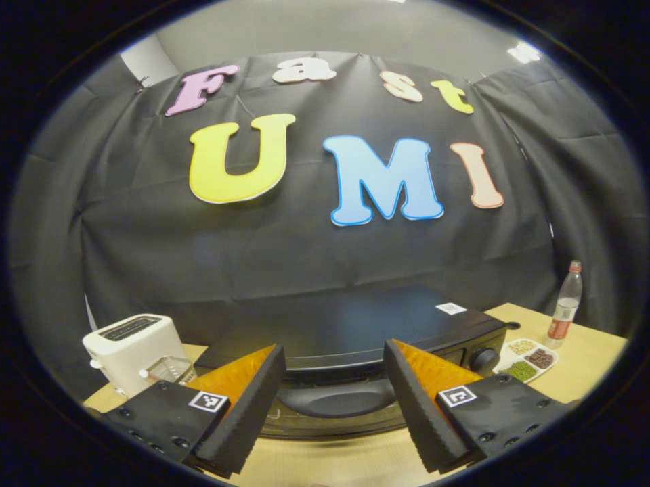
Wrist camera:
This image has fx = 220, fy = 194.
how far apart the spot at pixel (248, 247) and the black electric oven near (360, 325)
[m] 0.401 m.
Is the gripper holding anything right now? No, its jaws are apart with nothing clearly held between them.
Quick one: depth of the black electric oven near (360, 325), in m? 0.258 m.
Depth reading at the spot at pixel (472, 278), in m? 0.580 m.
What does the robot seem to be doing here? Possibly reaching toward the oven's handle
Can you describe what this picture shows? A fisheye view shows two gripper jaws in front of a black oven on a wooden table, with a white toaster on the left, a bottle and a divided tray of small food pieces on the right, and colorful letters reading "Fast UMI" on a black curtain behind.
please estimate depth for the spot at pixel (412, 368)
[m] 0.095 m.
